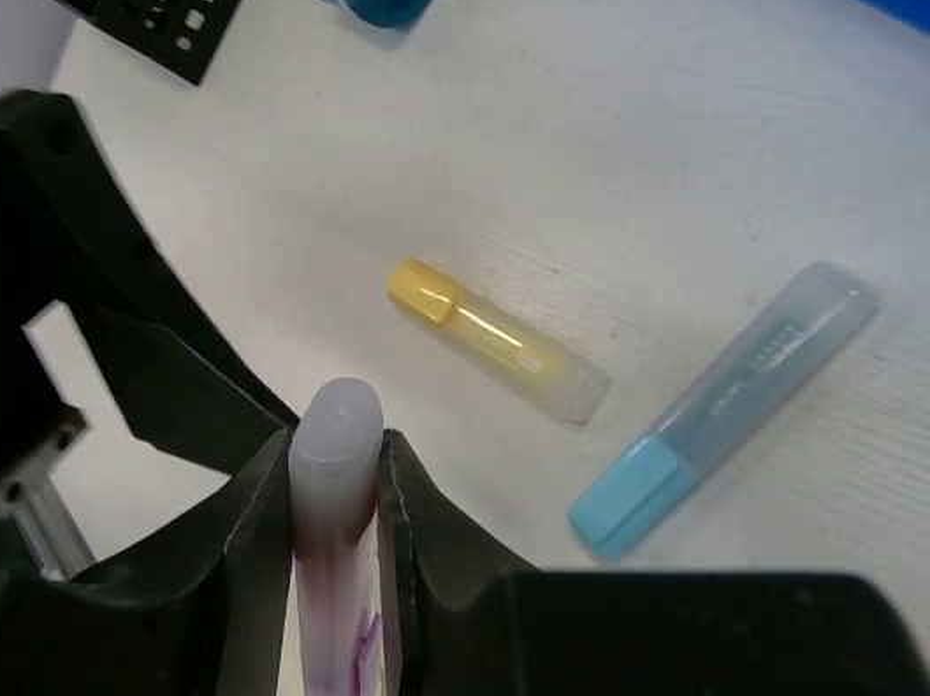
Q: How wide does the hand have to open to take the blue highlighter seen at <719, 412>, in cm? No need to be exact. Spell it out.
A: Two centimetres.
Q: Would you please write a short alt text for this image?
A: Black gripper holding a marker near two highlighters on a white table.
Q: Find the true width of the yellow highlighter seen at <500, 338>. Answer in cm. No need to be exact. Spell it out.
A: Two centimetres.
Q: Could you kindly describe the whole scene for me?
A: A pale tabletop is seen from above, with a yellow highlighter and a light blue one resting on it. In the foreground, black gripper fingers are closed around a translucent, purple-tinted marker. Parts of a black object with square holes and some blue items show along the top edge.
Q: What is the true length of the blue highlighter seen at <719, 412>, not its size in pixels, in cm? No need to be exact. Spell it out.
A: Twelve centimetres.
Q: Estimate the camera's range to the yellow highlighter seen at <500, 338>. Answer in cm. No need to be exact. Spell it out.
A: Twenty-eight centimetres.
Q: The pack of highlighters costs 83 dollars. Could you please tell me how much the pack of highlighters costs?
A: 83 dollars
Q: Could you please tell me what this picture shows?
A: A black gripper holds a translucent pen-like object with a purple tint above a white surface where a yellow highlighter and a blue highlighter are lying.
